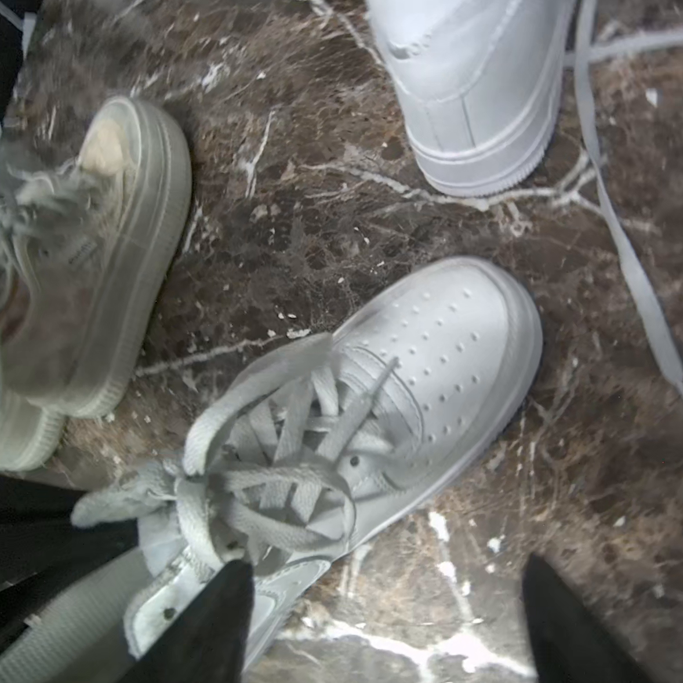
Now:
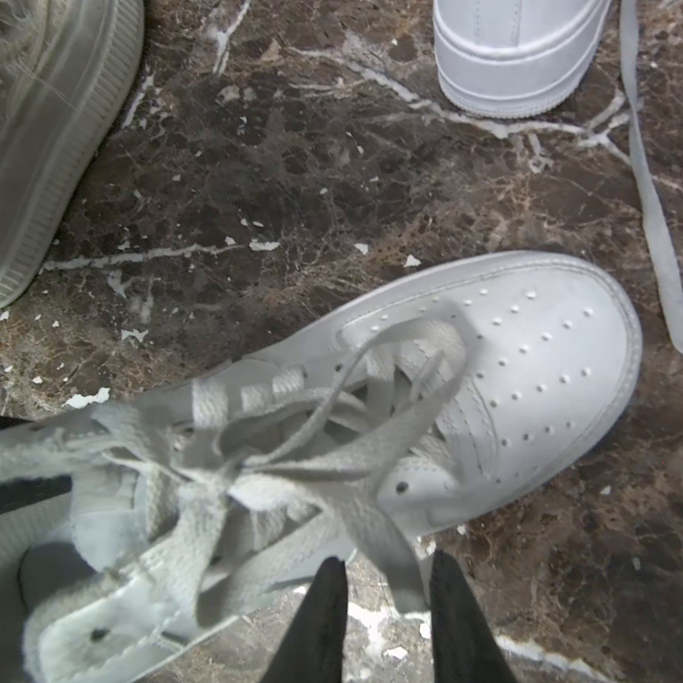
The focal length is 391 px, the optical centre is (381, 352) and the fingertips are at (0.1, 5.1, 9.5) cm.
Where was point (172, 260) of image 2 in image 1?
[229, 355]
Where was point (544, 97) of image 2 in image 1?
[514, 171]
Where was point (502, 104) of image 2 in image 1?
[479, 182]
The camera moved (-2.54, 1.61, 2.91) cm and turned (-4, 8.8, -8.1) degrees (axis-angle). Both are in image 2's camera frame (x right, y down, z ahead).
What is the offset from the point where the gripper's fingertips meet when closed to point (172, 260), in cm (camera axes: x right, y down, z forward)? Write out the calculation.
Match in image 1: (229, 355)
Lens distortion: small, but non-square pixels can throw off triangulation
Depth ≈ 23.3 cm
Right of the camera ≈ -12.5 cm
Down from the camera ≈ -5.1 cm
From the fingertips = (right, down, depth) - fingertips = (-12.5, -5.1, 23.3) - (0.1, 5.1, 9.5) = (-12.6, -10.2, 13.8) cm
Between the fingers? no
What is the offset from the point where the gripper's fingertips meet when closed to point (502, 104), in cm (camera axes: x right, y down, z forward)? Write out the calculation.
Match in image 1: (479, 182)
Lens distortion: small
With the camera's turn undone = (479, 182) rotated by (4, -8.8, 8.1) degrees = (444, 166)
Disparity in y = 166 - 104 = 62 px
Pixels from centre = 166 - 352 = -186 px
Depth = (focal length × move down - pixels from centre × move ahead) / disparity = (391 × 1.61 - (-186) × 2.91) / 62 = (629.51 - (-541.26)) / 62 = 1170.77 / 62 = 18.9 cm
Right of the camera ≈ 5.9 cm
Down from the camera ≈ -11.2 cm
From the fingertips = (right, down, depth) - fingertips = (5.9, -11.2, 18.9) - (0.1, 5.1, 9.5) = (5.8, -16.3, 9.4) cm
Between the fingers? no
